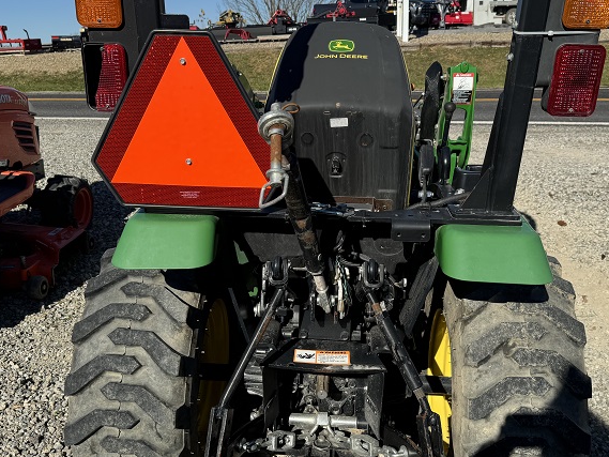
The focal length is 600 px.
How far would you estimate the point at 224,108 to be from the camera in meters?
1.91

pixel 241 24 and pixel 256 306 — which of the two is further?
pixel 241 24

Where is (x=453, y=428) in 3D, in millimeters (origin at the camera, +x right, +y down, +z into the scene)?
(576, 775, 2303)

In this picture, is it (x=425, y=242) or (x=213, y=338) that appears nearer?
(x=425, y=242)

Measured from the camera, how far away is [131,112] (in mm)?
1945

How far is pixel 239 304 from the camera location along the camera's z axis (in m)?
2.77

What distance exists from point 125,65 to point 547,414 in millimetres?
1957

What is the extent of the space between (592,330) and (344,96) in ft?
9.74

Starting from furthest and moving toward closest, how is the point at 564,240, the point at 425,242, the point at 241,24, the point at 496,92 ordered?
the point at 241,24
the point at 496,92
the point at 564,240
the point at 425,242

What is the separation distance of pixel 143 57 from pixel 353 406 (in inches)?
64.2

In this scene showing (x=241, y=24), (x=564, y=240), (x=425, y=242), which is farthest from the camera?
(x=241, y=24)

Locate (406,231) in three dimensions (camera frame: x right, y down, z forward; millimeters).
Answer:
(389, 13, 2290)

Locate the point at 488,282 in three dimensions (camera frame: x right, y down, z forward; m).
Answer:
(0.64, 0.19, 2.08)

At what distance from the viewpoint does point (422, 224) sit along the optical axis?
7.45 feet

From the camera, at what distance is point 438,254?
2228 millimetres

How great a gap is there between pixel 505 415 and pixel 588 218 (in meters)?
5.31

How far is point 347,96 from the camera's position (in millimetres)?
2619

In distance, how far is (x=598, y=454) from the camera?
3111mm

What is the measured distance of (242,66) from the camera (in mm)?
20277

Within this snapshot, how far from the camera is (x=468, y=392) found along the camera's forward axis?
2.19 meters

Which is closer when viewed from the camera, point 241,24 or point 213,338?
point 213,338

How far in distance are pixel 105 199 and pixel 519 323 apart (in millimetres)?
6511

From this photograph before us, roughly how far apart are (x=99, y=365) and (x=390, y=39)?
2.02m
